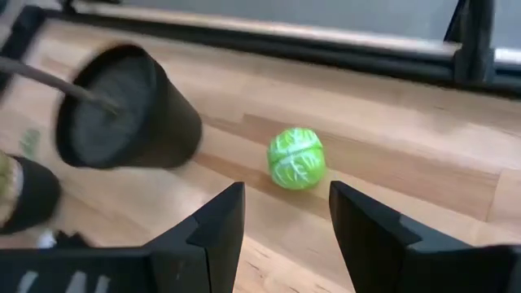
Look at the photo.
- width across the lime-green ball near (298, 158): 1.8 inches
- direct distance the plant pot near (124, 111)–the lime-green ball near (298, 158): 6.3 inches
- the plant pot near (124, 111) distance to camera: 9.3 inches
